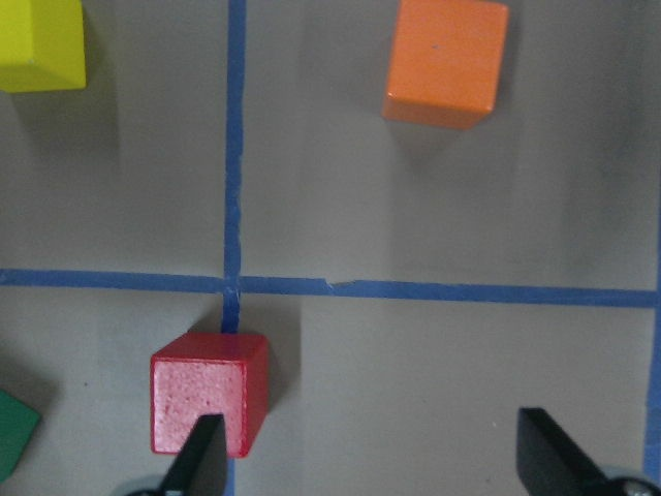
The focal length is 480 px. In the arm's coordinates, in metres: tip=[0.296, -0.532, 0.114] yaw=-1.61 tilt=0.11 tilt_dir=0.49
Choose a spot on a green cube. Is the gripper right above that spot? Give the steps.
Green cube: at (19, 419)
Spot straight below the gripper: (365, 349)
Offset right in the picture: about -0.201 m
Offset up in the picture: about -0.037 m
Picture right, in the arm's axes = (cos(yaw), sin(yaw)) = (cos(-1.61), sin(-1.61)) = (-0.039, -0.999)
Picture up, in the arm's axes = (-sin(yaw), cos(yaw)) = (0.999, -0.039)
Move = offset right * picture right + offset up * picture up = -0.201 * (-0.039, -0.999) + (-0.037) * (0.999, -0.039) = (-0.029, 0.202) m
New position = tip + move = (0.296, -0.532) + (-0.029, 0.202) = (0.267, -0.330) m
Distance to move = sqrt((-0.029)^2 + 0.202^2) = 0.204 m
Lined up (within 0.02 m)? 0.204 >= 0.02, so no
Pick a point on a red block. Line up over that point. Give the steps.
Red block: at (205, 372)
Spot straight below the gripper: (365, 349)
Offset right in the picture: about -0.078 m
Offset up in the picture: about 0.000 m
Picture right, in the arm's axes = (cos(yaw), sin(yaw)) = (cos(-1.61), sin(-1.61)) = (-0.039, -0.999)
Picture up, in the arm's axes = (-sin(yaw), cos(yaw)) = (0.999, -0.039)
Move = offset right * picture right + offset up * picture up = -0.078 * (-0.039, -0.999) + 0.000 * (0.999, -0.039) = (0.003, 0.078) m
New position = tip + move = (0.296, -0.532) + (0.003, 0.078) = (0.299, -0.454) m
Distance to move = sqrt(0.003^2 + 0.078^2) = 0.078 m
Lined up before moving (within 0.02 m)? 0.078 >= 0.02, so no
